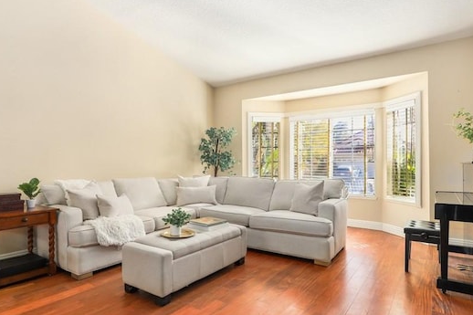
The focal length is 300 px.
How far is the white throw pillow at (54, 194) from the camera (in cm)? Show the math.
Endpoints: (40, 194), (65, 194)
True span ≈ 28.6 cm
Apparent span = 65 - 40 = 25 px
Depth = focal length × true span / apparent span = 300 × 28.6 / 25 = 343.2 cm
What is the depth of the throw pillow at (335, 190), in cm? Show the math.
Endpoints: (324, 189), (346, 189)
True span ≈ 30.0 cm
Apparent span = 346 - 324 = 22 px
Depth = focal length × true span / apparent span = 300 × 30.0 / 22 = 409.1 cm
